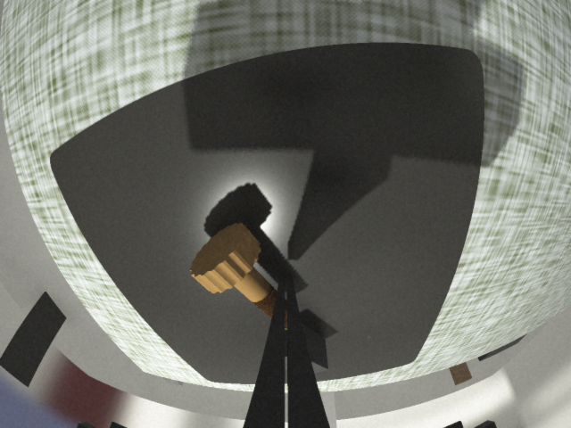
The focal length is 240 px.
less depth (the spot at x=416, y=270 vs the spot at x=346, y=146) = the spot at x=346, y=146
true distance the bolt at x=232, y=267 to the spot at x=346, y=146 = 7.9 centimetres
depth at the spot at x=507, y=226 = 13.2 centimetres
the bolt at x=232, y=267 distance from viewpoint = 10.3 centimetres
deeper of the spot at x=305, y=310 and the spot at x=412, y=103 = the spot at x=305, y=310
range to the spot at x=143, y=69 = 8.8 centimetres
